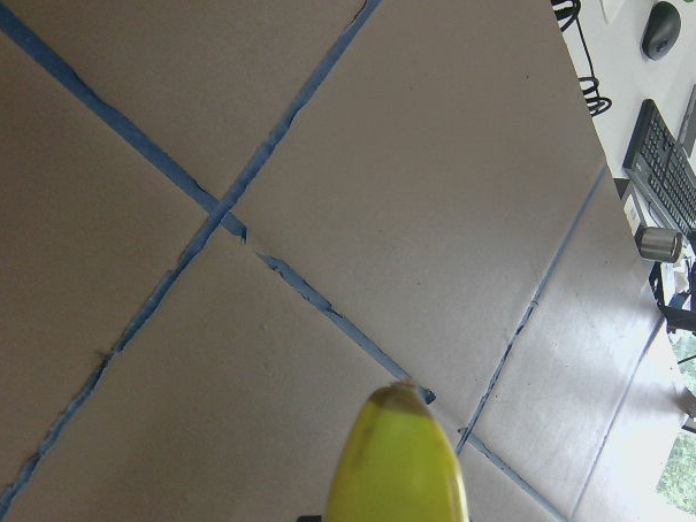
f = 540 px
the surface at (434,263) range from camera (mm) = 498
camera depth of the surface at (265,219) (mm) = 366
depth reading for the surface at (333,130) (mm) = 391
